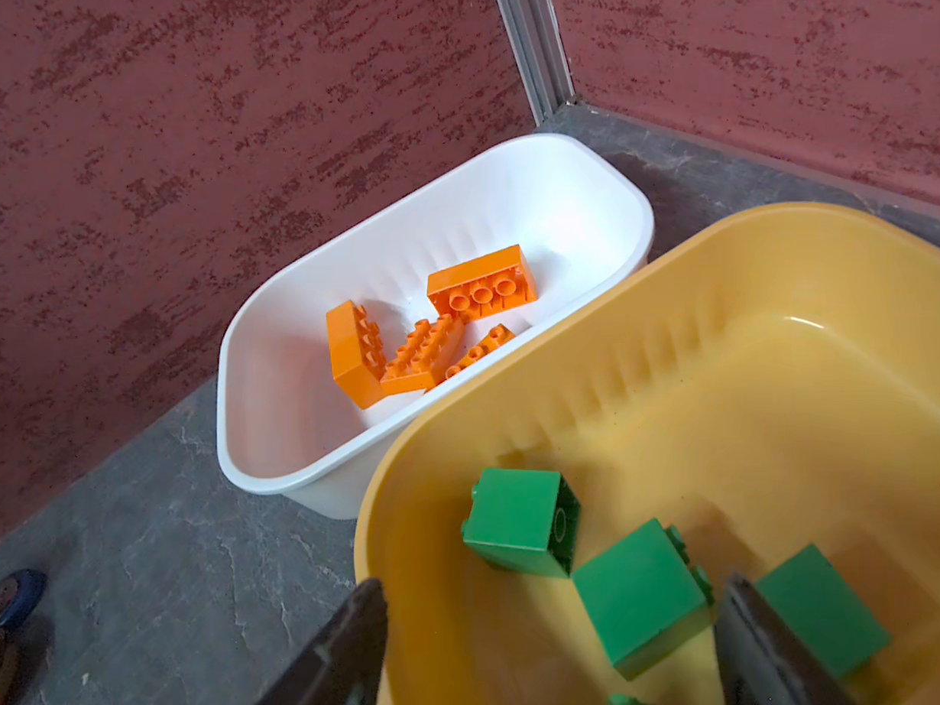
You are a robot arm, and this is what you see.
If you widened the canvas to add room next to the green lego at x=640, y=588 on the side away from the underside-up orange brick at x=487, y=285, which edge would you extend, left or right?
Right
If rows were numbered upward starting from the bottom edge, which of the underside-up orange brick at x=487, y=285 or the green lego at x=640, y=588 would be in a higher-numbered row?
The underside-up orange brick
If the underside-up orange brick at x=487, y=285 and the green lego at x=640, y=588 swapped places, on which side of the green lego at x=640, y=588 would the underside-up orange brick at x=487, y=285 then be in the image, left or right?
Right
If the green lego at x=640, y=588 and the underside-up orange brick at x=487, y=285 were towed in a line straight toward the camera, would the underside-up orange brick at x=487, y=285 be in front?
No
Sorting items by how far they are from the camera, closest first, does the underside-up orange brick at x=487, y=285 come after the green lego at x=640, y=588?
Yes
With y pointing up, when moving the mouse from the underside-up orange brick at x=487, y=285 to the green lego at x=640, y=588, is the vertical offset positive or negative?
Negative
